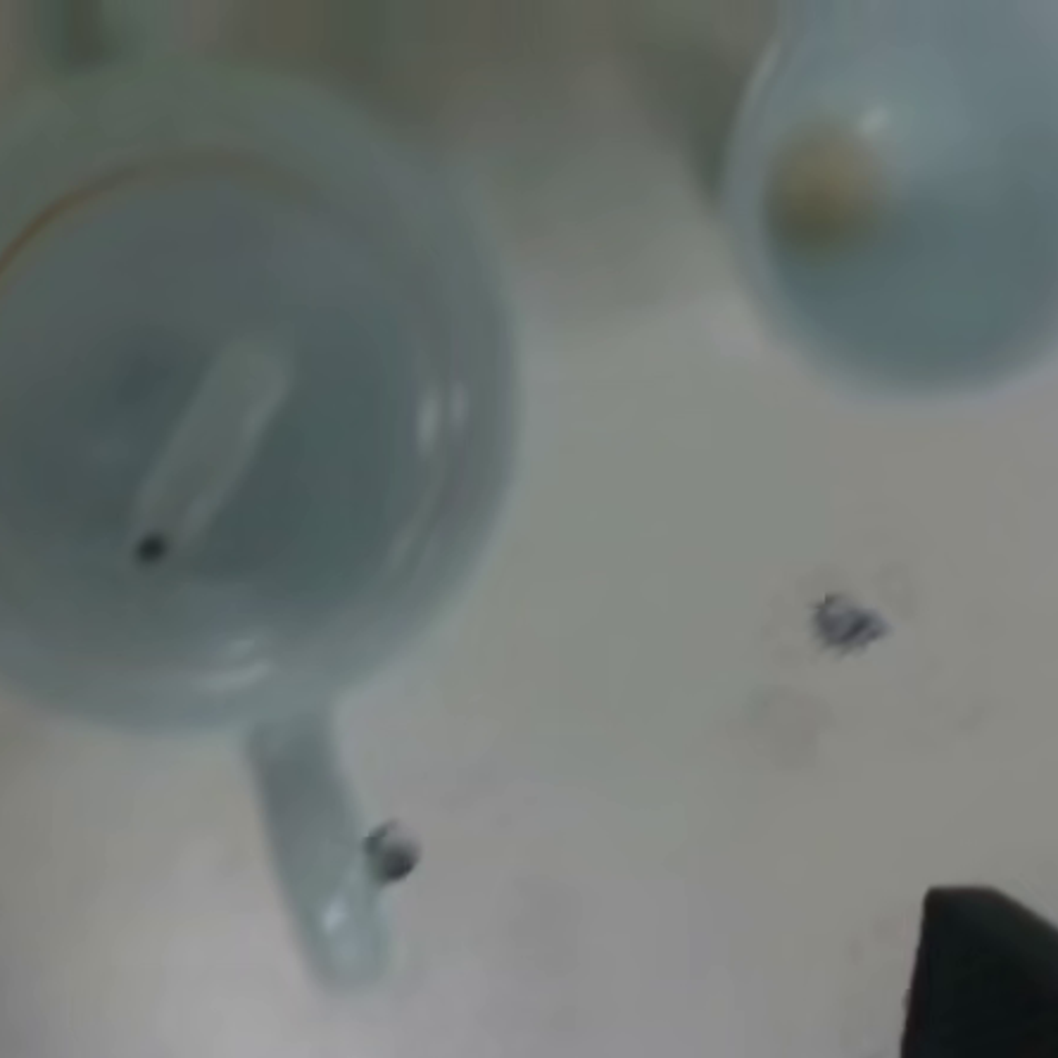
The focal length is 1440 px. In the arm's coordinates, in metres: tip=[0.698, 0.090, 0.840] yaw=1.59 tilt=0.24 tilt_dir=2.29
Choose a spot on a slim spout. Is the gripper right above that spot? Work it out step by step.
Slim spout: at (324, 868)
Where the gripper would land: (320, 622)
Error right in the image ≈ -0.008 m
Error up in the image ≈ -0.008 m
Image right, in the arm's axes = (cos(yaw), sin(yaw)) = (cos(1.59), sin(1.59)) = (-0.019, 1.000)
Image up, in the arm's axes = (-sin(yaw), cos(yaw)) = (-1.000, -0.019)
Move = error right × image right + error up × image up = -0.008 × (-0.019, 1.000) + (-0.008) × (-1.000, -0.019) = (0.008, -0.008) m
Goal = tip + move = (0.698, 0.090) + (0.008, -0.008) = (0.706, 0.082) m
Length of the move = √(0.008² + (-0.008)²) = 0.011 m
Lined up (within 0.02 m)? 0.011 < 0.02, so yes
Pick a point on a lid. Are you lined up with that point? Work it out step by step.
Lid: at (203, 429)
Where the gripper would land: (320, 622)
Error right in the image ≈ -0.019 m
Error up in the image ≈ 0.041 m
Image right, in the arm's axes = (cos(yaw), sin(yaw)) = (cos(1.59), sin(1.59)) = (-0.019, 1.000)
Image up, in the arm's axes = (-sin(yaw), cos(yaw)) = (-1.000, -0.019)
Move = error right × image right + error up × image up = -0.019 × (-0.019, 1.000) + 0.041 × (-1.000, -0.019) = (-0.041, -0.020) m
Goal = tip + move = (0.698, 0.090) + (-0.041, -0.020) = (0.657, 0.070) m
Length of the move = √((-0.041)² + (-0.020)²) = 0.046 m
Lined up (within 0.02 m)? 0.046 ≥ 0.02, so no
